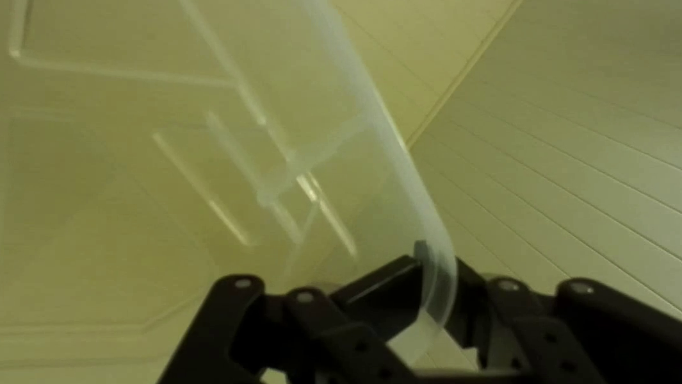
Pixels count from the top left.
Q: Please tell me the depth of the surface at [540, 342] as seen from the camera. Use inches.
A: approx. 3.7 in
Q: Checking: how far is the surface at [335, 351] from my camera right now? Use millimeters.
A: approx. 97 mm
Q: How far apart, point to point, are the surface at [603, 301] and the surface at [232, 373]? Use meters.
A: approx. 0.089 m
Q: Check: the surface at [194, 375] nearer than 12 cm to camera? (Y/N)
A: Y
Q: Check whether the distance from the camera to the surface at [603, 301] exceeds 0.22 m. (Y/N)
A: N
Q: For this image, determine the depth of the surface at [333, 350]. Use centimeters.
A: approx. 9.7 cm
